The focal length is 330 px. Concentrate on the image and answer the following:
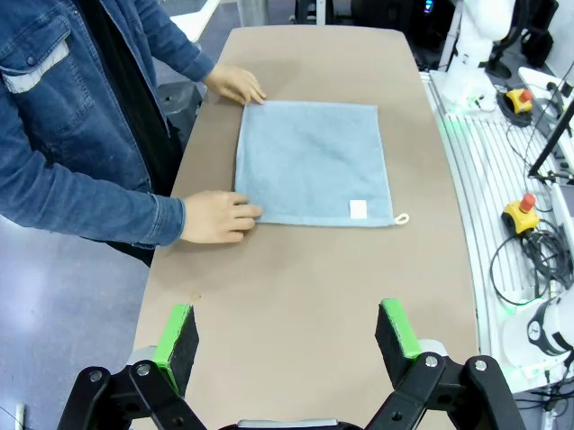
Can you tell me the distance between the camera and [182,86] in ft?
5.26

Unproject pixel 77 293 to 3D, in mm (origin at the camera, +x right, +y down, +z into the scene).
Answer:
(-1127, 416, 1470)

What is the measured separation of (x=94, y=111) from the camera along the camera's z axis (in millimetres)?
427

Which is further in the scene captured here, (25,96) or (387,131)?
(387,131)

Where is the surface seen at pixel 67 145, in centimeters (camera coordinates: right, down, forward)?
(-34.0, -10.9, 41.9)

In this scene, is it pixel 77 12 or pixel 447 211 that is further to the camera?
pixel 447 211

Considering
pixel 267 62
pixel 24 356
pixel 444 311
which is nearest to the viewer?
pixel 444 311

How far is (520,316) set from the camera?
547 millimetres

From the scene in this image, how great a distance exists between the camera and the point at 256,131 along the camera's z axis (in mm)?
738

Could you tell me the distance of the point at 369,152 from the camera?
2.260ft

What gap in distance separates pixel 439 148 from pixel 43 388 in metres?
2.01

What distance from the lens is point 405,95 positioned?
79.0 centimetres

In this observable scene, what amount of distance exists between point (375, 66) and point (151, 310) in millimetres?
846

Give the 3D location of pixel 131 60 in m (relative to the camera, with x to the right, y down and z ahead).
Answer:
(-0.267, -0.266, 0.476)

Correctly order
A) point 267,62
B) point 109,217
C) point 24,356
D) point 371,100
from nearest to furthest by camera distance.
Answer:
1. point 109,217
2. point 371,100
3. point 267,62
4. point 24,356

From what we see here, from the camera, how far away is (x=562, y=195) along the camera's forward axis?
68.3 cm

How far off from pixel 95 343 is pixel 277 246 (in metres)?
1.33

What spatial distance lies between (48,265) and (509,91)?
2.44 metres

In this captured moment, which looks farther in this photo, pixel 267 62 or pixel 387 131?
pixel 267 62

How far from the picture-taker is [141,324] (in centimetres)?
52.3

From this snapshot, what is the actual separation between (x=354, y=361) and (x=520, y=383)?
427 mm

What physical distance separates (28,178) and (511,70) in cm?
339.3

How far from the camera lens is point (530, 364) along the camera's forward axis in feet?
1.63
